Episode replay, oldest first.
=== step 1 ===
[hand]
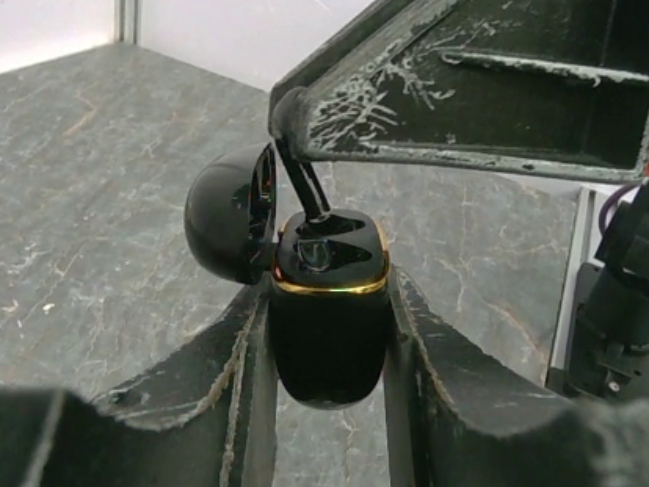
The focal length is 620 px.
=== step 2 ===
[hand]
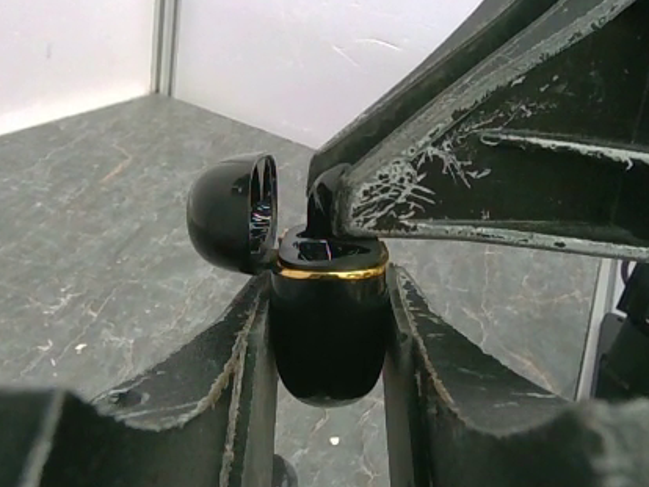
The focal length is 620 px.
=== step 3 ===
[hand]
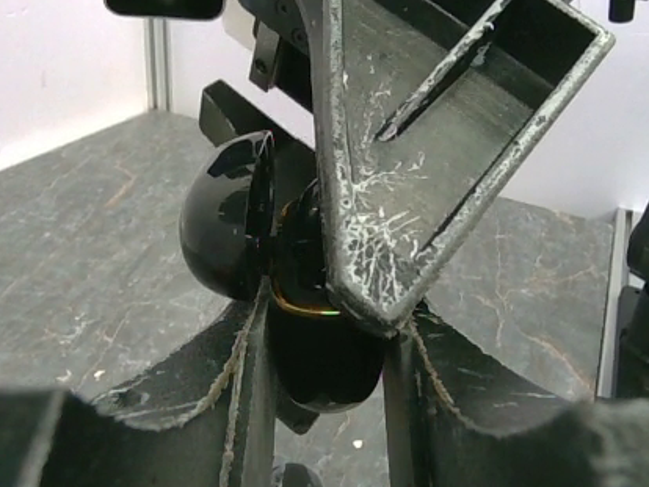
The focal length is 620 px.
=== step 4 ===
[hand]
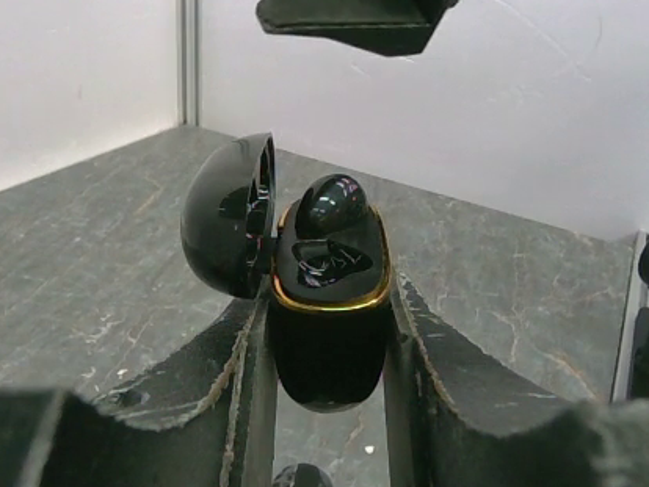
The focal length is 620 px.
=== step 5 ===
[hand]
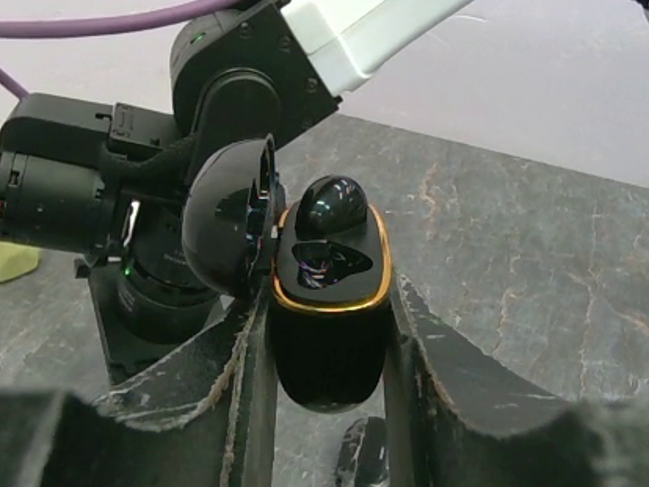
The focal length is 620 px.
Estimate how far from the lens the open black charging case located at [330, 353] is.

Looks like 11.3 centimetres.

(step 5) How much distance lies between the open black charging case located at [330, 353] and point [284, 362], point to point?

I'd say 0.9 centimetres.

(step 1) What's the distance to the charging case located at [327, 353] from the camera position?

11.8 centimetres.

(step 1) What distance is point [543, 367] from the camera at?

50.0 centimetres, roughly.

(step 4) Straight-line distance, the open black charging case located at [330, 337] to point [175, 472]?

Best guess: 6.7 centimetres.

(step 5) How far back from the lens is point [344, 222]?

I'd estimate 12.9 centimetres.

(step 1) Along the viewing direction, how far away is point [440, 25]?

Roughly 12.6 centimetres.

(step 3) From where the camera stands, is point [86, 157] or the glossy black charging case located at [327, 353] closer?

The glossy black charging case located at [327, 353] is closer to the camera.

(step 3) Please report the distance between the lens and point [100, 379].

Close to 47.3 centimetres.

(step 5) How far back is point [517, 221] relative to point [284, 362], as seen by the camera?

About 56.0 centimetres further away.

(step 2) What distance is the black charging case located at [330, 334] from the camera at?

It's about 11.6 centimetres away.

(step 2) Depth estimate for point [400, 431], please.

About 10.5 centimetres.

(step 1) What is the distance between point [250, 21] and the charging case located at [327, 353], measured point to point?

~83.8 centimetres

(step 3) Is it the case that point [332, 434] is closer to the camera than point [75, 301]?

Yes

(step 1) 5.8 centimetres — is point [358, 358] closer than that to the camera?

No

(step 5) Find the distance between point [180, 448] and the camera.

About 4.7 centimetres.

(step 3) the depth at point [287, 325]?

Approximately 11.4 centimetres.

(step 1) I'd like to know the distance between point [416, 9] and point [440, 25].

It comes to 0.6 centimetres.

